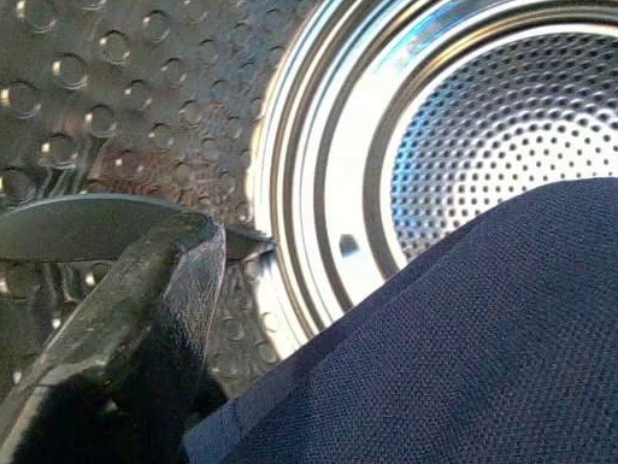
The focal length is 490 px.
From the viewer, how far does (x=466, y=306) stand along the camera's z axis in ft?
0.314

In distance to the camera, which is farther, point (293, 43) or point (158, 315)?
point (293, 43)

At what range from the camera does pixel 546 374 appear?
0.081 m

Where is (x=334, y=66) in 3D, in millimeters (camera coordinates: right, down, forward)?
(28, -180, 522)

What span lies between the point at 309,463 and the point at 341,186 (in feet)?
1.587

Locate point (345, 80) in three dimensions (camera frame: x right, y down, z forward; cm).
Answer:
(4.0, -16.7, 53.0)

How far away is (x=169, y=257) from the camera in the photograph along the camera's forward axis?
7.3cm

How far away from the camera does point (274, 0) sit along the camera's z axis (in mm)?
447

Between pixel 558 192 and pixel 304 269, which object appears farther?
pixel 304 269

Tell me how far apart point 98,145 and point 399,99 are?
0.331 meters

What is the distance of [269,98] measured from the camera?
0.519 m

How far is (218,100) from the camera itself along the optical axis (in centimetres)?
46.4

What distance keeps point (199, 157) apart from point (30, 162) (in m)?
0.193

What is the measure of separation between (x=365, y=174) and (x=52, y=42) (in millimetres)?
353

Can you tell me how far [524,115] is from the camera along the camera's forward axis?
1.620 ft

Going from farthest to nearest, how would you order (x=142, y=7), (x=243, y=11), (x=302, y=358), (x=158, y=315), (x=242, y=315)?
(x=242, y=315)
(x=243, y=11)
(x=142, y=7)
(x=302, y=358)
(x=158, y=315)

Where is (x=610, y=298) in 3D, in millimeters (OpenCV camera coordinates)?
(52, 11, 85)

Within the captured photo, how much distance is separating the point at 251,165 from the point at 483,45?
0.905 feet

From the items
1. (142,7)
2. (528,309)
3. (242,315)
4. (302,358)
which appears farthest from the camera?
(242,315)

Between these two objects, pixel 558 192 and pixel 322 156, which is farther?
pixel 322 156

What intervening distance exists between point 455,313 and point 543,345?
17 mm

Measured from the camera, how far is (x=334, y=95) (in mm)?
535

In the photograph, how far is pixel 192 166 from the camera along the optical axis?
18.19 inches
